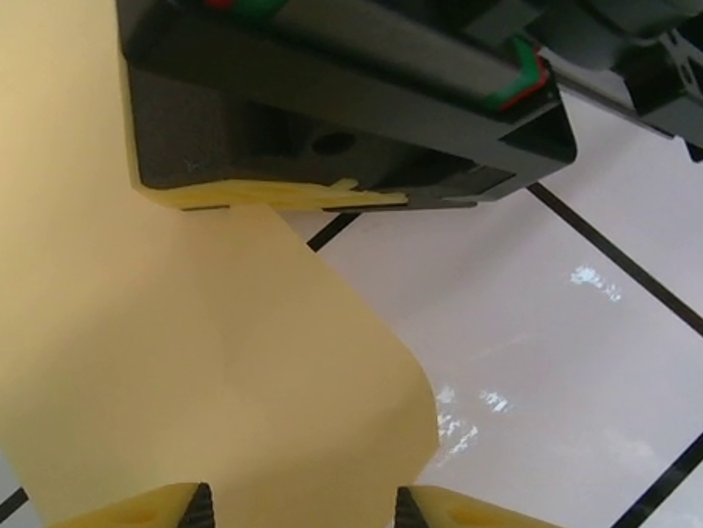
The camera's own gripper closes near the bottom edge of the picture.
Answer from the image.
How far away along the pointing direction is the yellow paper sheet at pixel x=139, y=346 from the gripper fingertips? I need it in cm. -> 7.2 centimetres
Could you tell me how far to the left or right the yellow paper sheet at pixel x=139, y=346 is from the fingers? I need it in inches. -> 1.7 inches left
